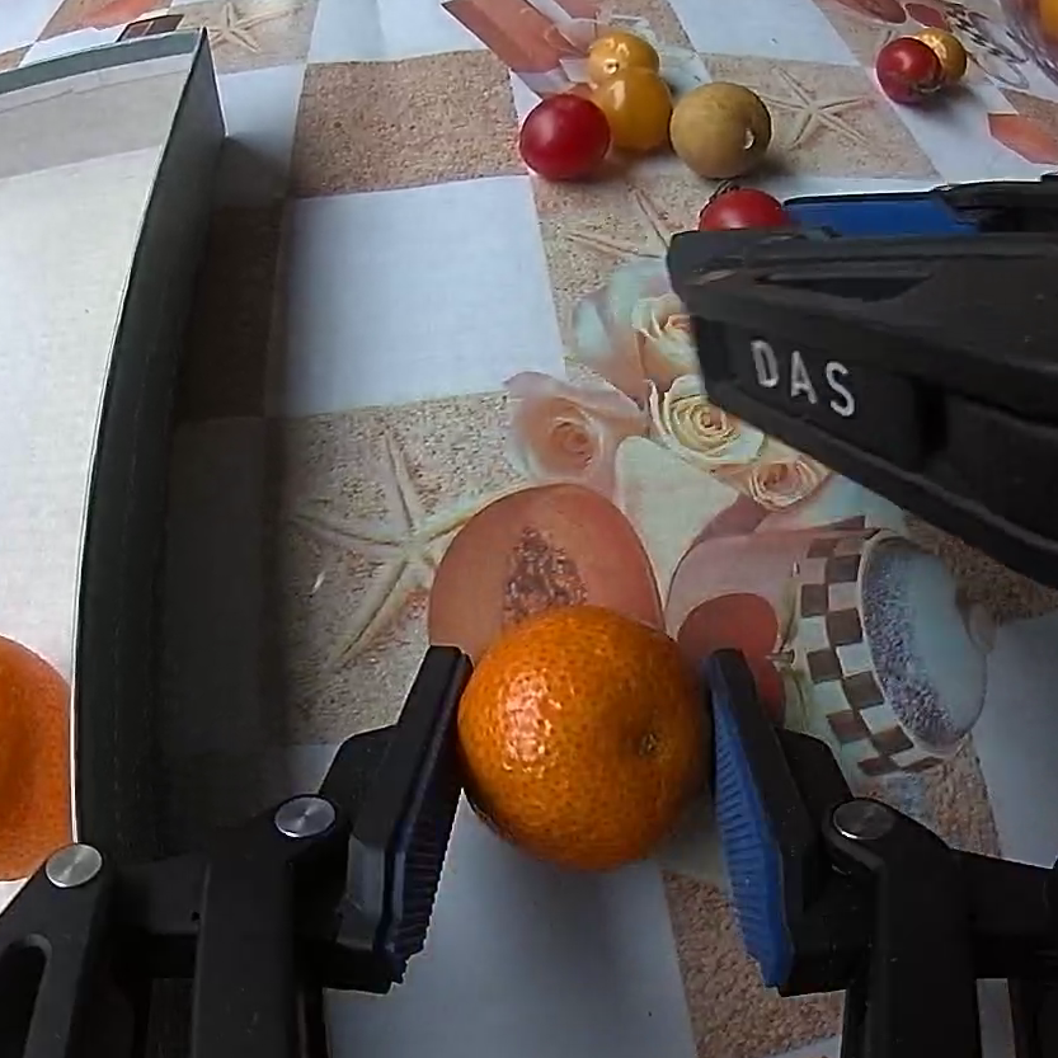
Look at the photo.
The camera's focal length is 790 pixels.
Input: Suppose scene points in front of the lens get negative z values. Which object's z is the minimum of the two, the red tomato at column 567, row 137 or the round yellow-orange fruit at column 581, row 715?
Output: the red tomato
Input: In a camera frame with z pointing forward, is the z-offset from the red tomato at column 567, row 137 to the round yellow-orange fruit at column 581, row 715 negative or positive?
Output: negative
